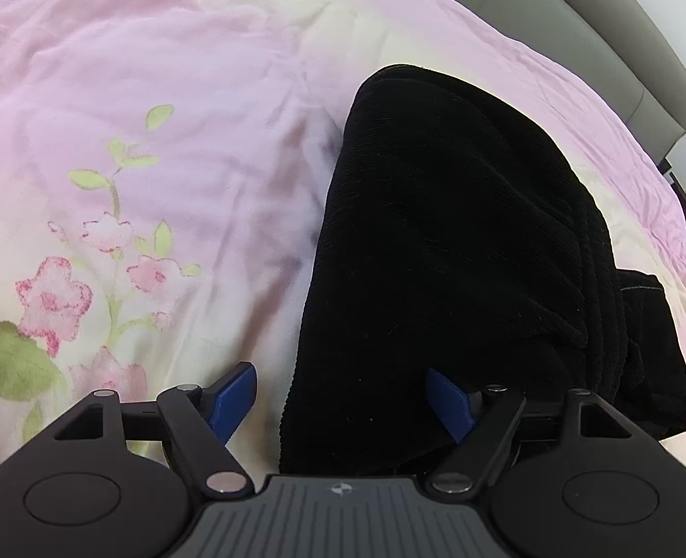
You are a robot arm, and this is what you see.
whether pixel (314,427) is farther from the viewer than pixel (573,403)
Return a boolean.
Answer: True
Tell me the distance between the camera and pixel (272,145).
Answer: Roughly 23.1 cm.
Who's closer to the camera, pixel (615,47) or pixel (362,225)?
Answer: Pixel (362,225).
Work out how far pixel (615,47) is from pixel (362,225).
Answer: Roughly 132.6 cm.
